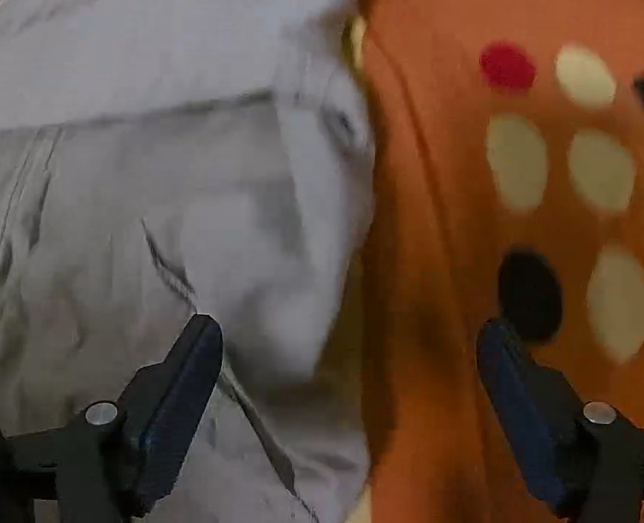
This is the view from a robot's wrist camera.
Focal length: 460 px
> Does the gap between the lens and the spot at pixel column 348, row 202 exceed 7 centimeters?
yes
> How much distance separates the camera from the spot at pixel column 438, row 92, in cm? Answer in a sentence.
The spot at pixel column 438, row 92 lies at roughly 18.3 centimeters from the camera.
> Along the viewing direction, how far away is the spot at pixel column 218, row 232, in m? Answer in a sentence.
From the viewpoint of this photo, the spot at pixel column 218, row 232 is 0.166 meters away.
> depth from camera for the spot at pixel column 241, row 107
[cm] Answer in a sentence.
In camera coordinates, the spot at pixel column 241, row 107 has a depth of 20.6 centimeters.
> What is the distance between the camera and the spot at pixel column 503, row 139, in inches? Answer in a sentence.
The distance from the camera to the spot at pixel column 503, row 139 is 6.6 inches.
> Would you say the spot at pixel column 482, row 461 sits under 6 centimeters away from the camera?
no
